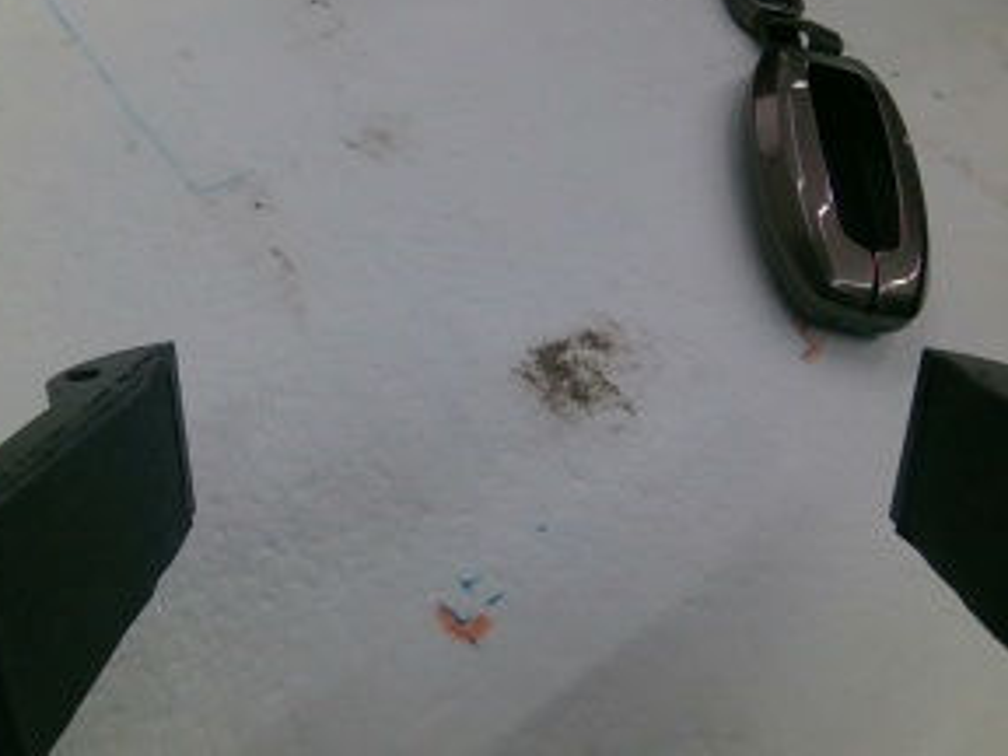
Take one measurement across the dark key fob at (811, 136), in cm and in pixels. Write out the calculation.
Real size ≈ 3.8 cm
Edges: (751, 148), (899, 121)
Size in pixels = √((899 − 751)² + (148 − 121)²) = 150 px
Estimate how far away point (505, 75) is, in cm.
20.3
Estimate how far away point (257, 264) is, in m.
0.16
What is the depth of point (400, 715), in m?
0.11
